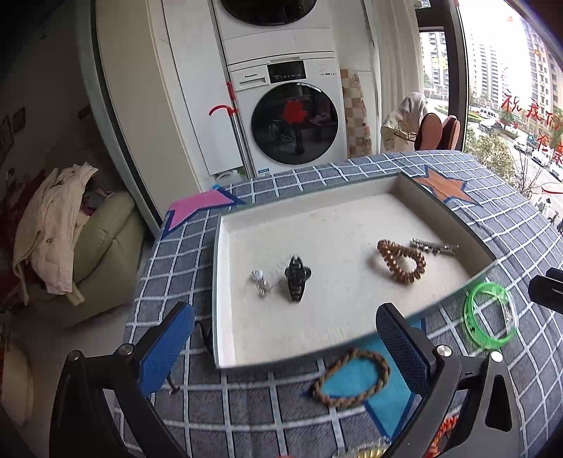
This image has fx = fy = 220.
In this image, the depth of the black clip near (296,278) is roughly 20.2 centimeters.
In this image, the depth of the brown coil near (401,262) is roughly 21.4 centimeters.
In this image, the depth of the silver clasp near (435,247) is roughly 21.3 centimeters.
In this image, the depth of the tray near (225,254) is roughly 26.3 centimeters.
